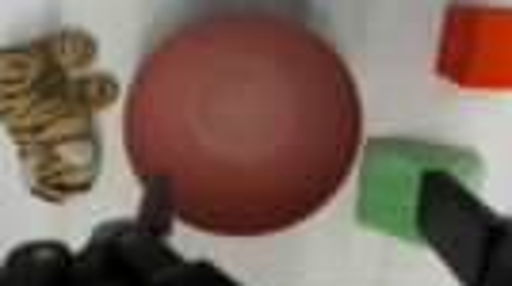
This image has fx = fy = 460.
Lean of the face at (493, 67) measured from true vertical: 89 degrees
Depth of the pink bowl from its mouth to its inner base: 0.054 meters
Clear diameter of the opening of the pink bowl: 0.165 meters
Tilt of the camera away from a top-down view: 21 degrees
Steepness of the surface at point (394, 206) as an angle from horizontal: 40 degrees
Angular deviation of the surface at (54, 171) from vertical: 80 degrees
